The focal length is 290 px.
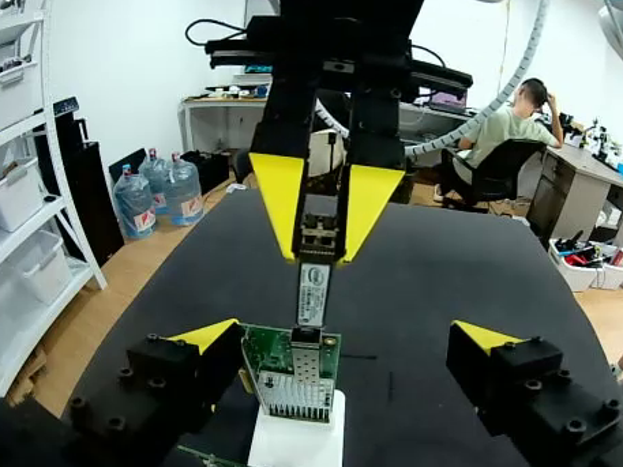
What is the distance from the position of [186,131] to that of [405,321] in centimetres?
284.3

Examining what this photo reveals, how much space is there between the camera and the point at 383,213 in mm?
553

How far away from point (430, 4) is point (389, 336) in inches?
120.16

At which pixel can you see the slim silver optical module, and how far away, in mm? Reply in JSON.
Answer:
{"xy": [312, 290], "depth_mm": 119}

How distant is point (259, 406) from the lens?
24.2 centimetres

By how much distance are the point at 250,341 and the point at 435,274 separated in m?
0.33

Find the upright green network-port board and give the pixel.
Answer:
[292, 364]

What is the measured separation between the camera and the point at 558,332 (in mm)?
277

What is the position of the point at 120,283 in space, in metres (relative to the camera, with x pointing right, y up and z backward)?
(-1.108, -0.299, -1.373)

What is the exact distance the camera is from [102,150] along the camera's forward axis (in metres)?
1.65

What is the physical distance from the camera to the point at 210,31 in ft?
7.61

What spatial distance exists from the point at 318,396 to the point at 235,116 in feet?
11.15

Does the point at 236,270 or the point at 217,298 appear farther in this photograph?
the point at 236,270

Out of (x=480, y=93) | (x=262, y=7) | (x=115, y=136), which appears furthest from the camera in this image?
(x=262, y=7)

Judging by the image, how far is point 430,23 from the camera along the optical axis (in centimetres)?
207.7

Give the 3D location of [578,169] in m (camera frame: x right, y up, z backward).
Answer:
(1.568, 0.365, -1.112)

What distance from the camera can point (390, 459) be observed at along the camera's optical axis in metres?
0.19

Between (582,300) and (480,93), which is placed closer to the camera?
(582,300)

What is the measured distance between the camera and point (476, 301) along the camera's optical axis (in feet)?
1.15
